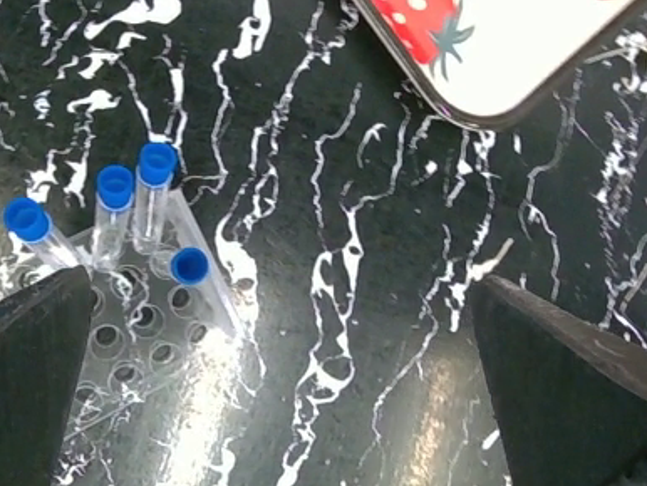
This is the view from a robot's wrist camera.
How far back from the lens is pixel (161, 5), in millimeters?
317 millimeters.
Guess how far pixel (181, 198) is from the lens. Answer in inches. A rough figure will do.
12 inches.
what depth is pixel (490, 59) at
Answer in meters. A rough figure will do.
0.37 meters.
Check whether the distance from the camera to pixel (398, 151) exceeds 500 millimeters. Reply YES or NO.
NO.
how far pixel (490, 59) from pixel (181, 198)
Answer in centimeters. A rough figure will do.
19 centimeters.
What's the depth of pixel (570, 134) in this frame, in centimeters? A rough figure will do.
40 centimeters.
